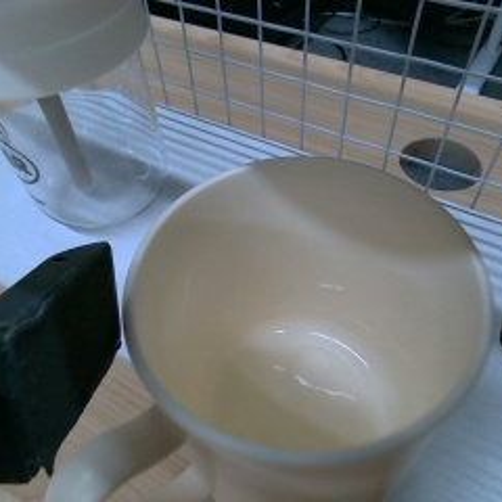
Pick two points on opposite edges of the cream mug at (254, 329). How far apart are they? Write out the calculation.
True span ≈ 7.3 cm
Edge pixels: (126, 329), (490, 329)
Span in the image = 490 − 126 = 364 px
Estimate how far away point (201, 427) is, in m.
0.075
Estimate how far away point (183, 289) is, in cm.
11.8
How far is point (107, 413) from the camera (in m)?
0.192
